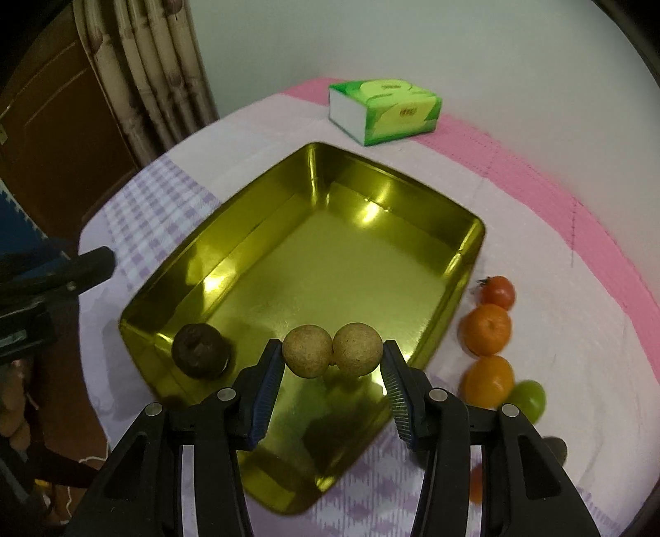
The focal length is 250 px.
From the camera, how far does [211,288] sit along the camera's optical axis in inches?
7.69

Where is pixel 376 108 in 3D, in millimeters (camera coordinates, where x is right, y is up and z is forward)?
(53, 199, 242)

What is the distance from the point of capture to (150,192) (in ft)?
0.883

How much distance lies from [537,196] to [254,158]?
1.265 feet

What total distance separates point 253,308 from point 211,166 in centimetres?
21.4

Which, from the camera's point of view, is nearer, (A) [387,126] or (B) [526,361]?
(B) [526,361]

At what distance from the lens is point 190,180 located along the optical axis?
0.886 feet

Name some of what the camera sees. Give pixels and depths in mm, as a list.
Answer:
- loose fruits (488,330): 148 mm

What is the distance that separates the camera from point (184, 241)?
0.162m

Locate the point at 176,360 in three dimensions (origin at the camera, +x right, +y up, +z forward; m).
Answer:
(-0.105, -0.054, 0.143)

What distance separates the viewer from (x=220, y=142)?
31.0 centimetres

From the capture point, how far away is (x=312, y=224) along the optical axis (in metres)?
0.223

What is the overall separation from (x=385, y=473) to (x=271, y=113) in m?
0.475

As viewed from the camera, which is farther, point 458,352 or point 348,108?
point 348,108

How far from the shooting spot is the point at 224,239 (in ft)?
0.642

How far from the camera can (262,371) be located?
3.60 inches

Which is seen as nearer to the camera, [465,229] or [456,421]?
[456,421]

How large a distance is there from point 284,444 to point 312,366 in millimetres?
83
